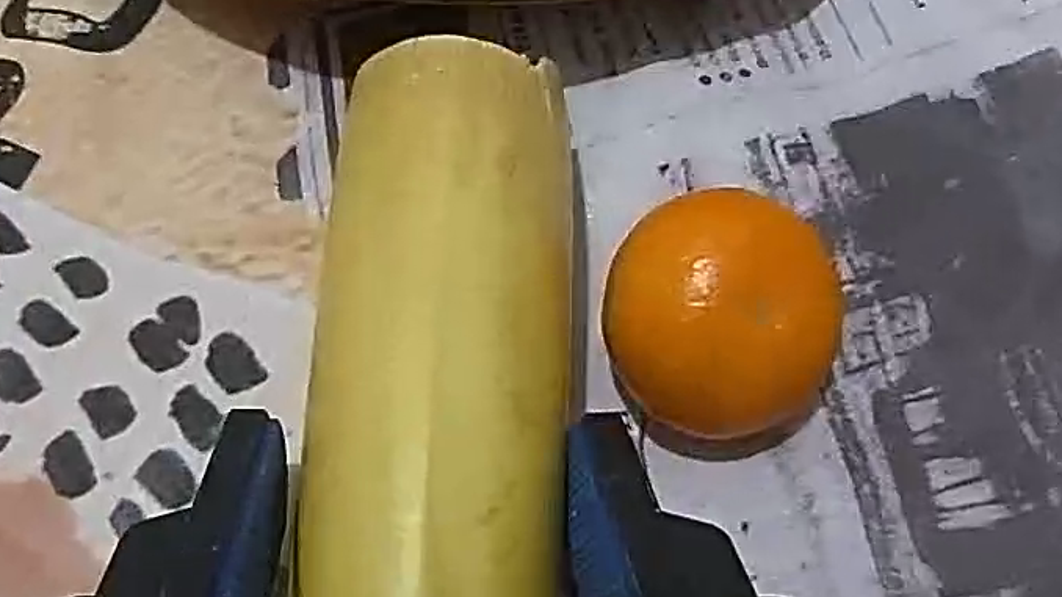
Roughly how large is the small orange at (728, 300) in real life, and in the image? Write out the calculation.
Actual size: about 3.3 cm
Edges: (666, 425), (777, 203)
Size in pixels = sqrt((777 - 666)^2 + (425 - 203)^2) = 248 px
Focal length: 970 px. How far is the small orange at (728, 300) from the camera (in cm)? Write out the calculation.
Depth = focal length * actual size / size in pixels = 970 * 3.3 / 248 = 12.9 cm
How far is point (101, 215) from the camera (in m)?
0.16
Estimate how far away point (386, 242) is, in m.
0.11
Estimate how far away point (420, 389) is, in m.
0.10
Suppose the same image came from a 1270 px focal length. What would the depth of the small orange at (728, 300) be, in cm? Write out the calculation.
Depth = focal length * actual size / size in pixels = 1270 * 3.3 / 248 = 16.9 cm
